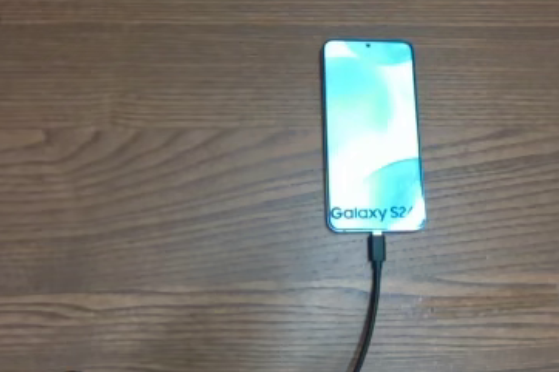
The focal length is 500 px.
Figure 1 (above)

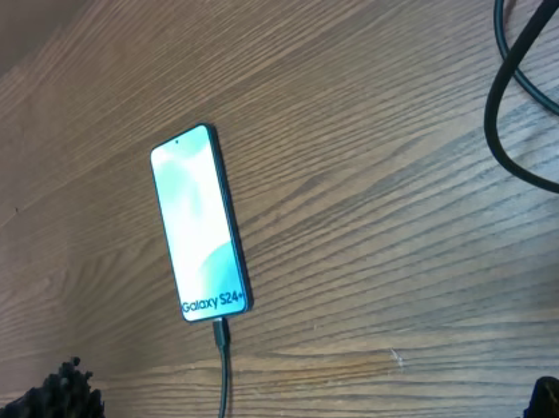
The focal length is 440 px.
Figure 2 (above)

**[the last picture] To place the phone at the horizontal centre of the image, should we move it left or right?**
right

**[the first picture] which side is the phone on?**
right

